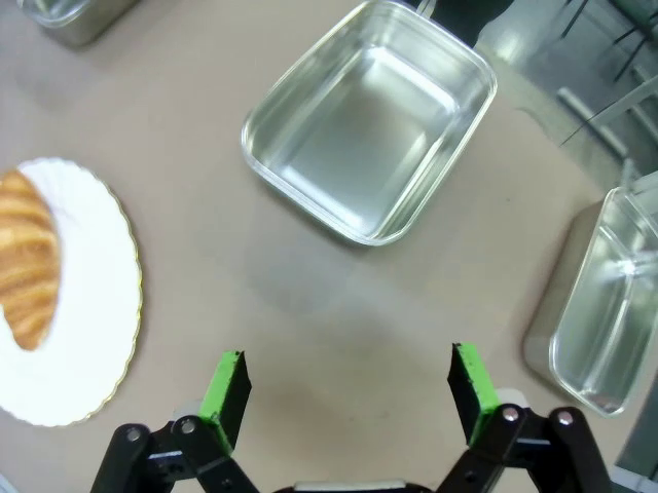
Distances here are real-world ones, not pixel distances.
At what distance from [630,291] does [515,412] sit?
1.089 feet

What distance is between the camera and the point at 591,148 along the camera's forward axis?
54.39 inches

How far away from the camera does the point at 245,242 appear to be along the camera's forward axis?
269mm

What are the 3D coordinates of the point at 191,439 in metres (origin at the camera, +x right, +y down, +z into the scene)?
(-0.037, 0.050, 0.087)

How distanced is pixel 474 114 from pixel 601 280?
0.708 ft

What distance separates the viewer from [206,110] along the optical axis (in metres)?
0.279

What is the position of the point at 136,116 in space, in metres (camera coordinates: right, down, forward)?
(-0.166, -0.119, 0.272)

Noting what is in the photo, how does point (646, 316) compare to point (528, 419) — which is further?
point (646, 316)

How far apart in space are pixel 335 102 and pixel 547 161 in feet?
0.690

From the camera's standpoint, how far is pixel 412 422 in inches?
10.40

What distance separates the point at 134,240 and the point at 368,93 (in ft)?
0.733

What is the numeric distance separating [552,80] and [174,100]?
5.885 feet

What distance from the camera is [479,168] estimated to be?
0.980ft

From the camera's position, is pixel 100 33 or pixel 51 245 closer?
pixel 51 245

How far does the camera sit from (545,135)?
0.312m

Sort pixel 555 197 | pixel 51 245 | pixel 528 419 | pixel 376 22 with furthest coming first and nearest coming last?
pixel 555 197
pixel 376 22
pixel 51 245
pixel 528 419

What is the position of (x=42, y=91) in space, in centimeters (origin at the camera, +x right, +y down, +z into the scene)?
(-28.8, -16.4, 26.4)

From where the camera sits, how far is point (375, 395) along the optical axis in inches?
10.41

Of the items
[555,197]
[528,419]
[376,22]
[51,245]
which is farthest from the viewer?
[555,197]

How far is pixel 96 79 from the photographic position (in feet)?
0.891

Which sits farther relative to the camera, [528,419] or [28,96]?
[28,96]

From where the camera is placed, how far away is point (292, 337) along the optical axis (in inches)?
10.40

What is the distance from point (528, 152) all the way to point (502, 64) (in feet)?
4.702
